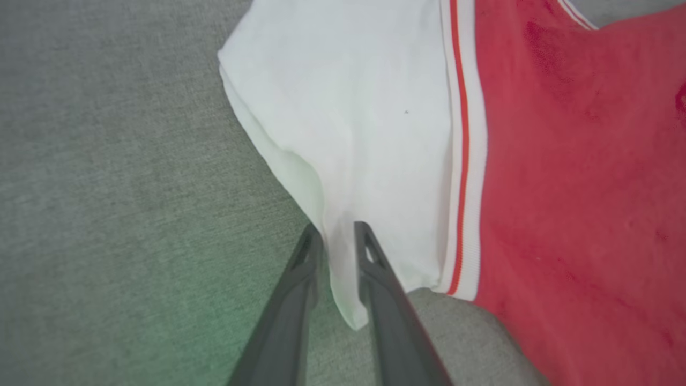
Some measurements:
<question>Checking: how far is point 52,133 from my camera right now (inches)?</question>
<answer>about 4 in</answer>
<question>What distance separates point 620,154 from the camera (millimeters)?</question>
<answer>about 147 mm</answer>
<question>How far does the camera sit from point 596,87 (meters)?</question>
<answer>about 0.15 m</answer>
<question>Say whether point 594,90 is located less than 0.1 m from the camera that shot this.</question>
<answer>no</answer>
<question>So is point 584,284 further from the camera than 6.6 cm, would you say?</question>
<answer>yes</answer>
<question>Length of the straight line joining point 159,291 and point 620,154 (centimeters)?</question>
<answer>about 25 cm</answer>
